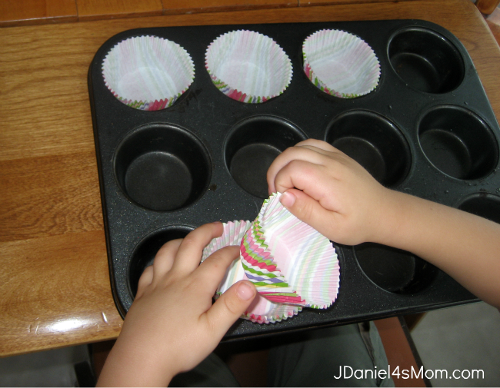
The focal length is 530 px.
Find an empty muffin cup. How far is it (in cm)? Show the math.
Location: (162, 167)
Endpoints: (115, 157), (209, 177)
Size in pixels = √((209 − 115)² + (177 − 157)²) = 96 px
Actual size ≈ 7.5 cm
Depth = focal length × actual size ÷ size in pixels = 530 × 7.5 ÷ 96 = 41.4 cm
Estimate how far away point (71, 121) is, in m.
0.39
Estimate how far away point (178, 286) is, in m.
0.30
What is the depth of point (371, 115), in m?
0.43
